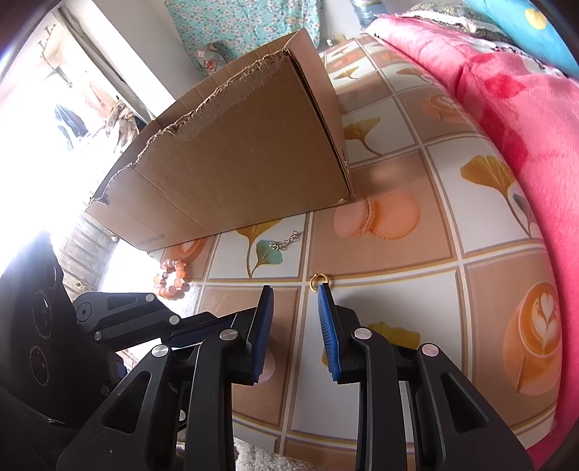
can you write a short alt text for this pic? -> a black gripper reaches over a patterned tiled-look surface with small jewellery pieces and an open box on it.
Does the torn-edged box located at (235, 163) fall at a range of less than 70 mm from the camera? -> Nope
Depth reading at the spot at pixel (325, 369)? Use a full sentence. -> The camera depth at the spot at pixel (325, 369) is 108 mm.
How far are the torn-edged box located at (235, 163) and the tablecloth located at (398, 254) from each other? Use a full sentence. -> distance from the torn-edged box located at (235, 163) to the tablecloth located at (398, 254) is roughly 115 mm
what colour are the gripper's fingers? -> the gripper's fingers are black.
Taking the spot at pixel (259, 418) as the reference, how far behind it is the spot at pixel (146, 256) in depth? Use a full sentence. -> How much farther the spot at pixel (146, 256) is than the spot at pixel (259, 418) from the camera: 164 mm.
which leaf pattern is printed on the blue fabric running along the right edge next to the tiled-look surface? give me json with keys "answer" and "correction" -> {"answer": null, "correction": "the fabric running along the right edge next to the surface is mostly pink, not blue, and no leaf pattern is plain to see on it"}
